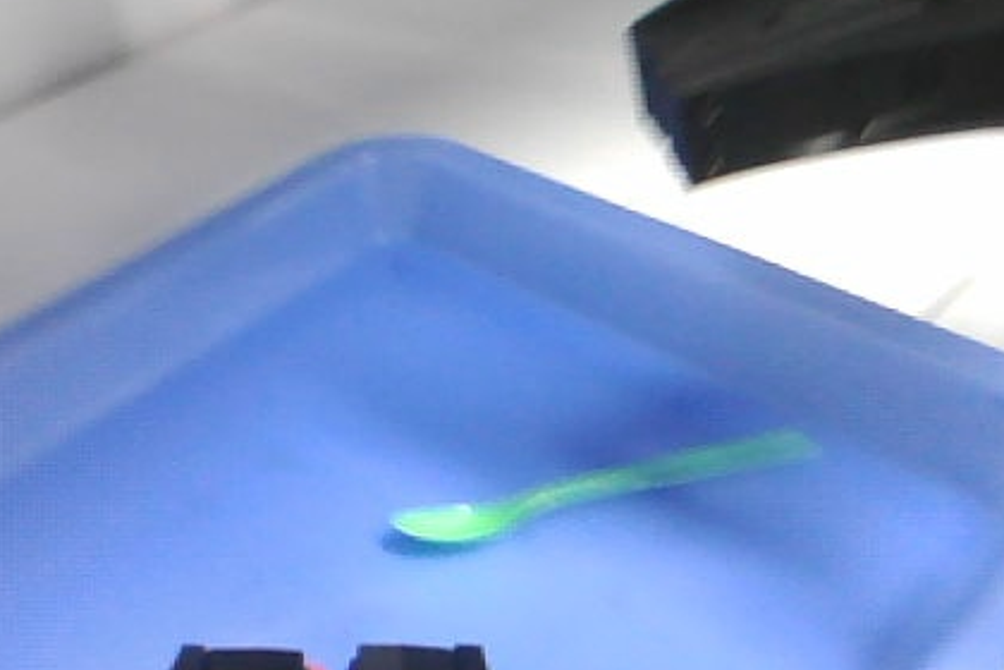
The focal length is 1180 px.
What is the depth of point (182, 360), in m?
0.37
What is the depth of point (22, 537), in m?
0.32
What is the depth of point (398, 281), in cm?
39.4
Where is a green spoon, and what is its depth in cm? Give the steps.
Position in the image: (488, 518)
Opposite edges: (405, 533), (816, 445)
Size in pixels = √((816 − 405)² + (533 − 445)²) = 420 px
Real size ≈ 11.3 cm
Depth = focal length × real size ÷ size in pixels = 1180 × 11.3 ÷ 420 = 31.7 cm
